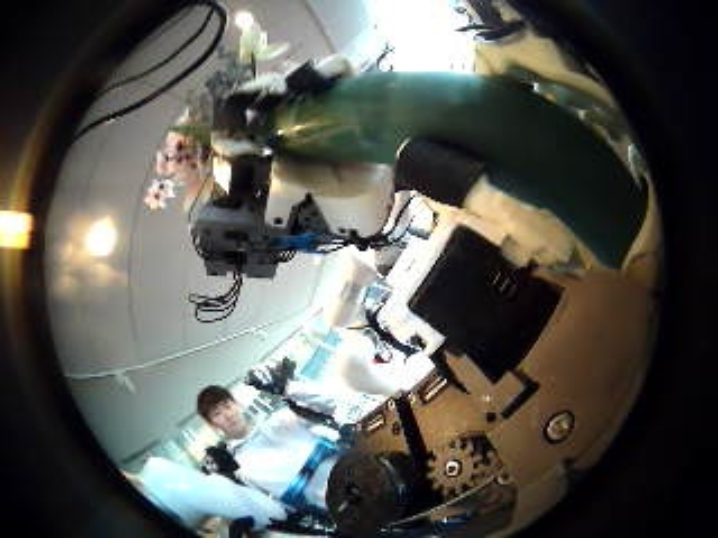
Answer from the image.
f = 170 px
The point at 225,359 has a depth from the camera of 195.7 cm.
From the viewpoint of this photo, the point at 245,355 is 240.8 cm away.
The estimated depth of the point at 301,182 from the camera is 9.4 cm.
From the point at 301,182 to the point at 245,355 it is 336.6 cm.
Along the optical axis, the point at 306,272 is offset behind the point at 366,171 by 322.2 cm.
